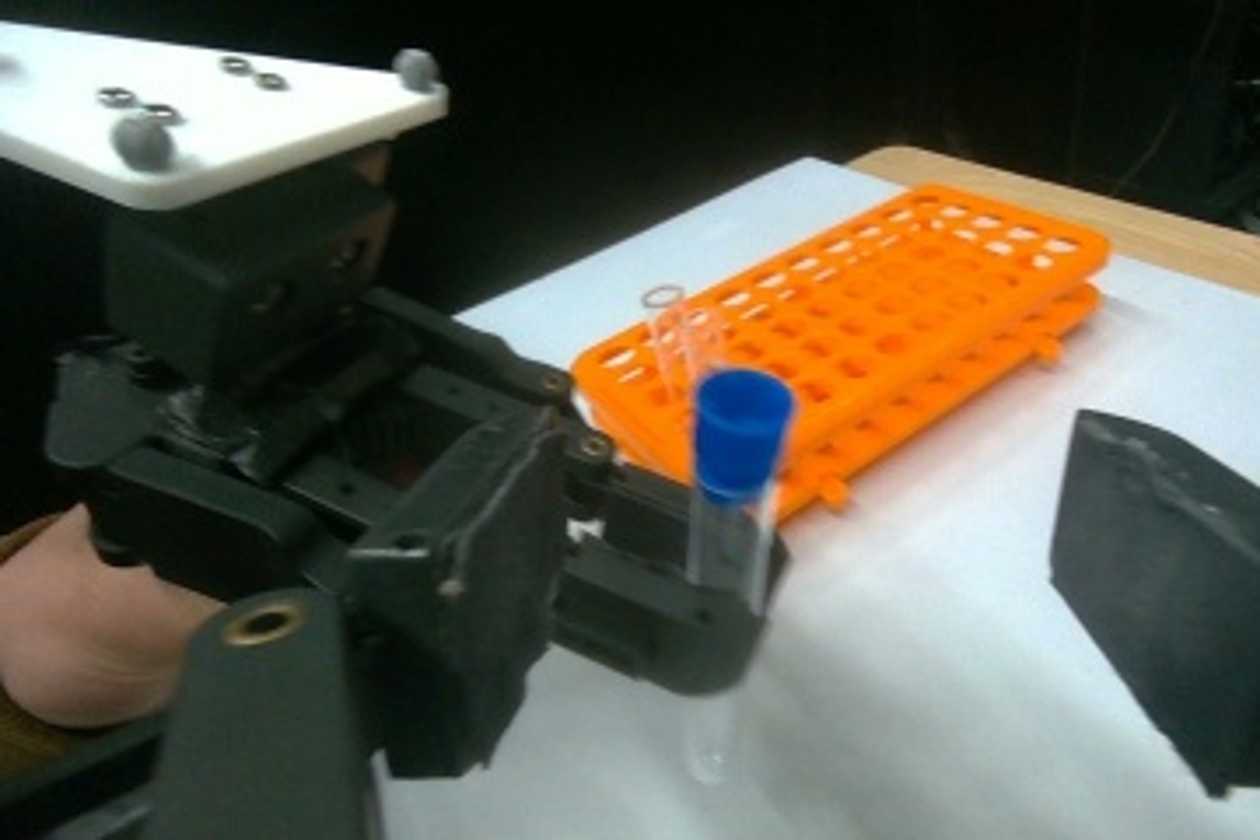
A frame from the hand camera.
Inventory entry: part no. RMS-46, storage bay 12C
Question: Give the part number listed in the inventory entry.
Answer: RMS-46

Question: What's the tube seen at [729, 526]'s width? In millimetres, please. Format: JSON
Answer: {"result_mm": 13}

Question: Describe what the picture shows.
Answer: A black mechanical gripper with a white plate on top is near a clear tube with a blue cap, with an orange rack behind it on a white-covered table.

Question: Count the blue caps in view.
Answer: One

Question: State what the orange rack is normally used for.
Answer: Holding test tubes upright

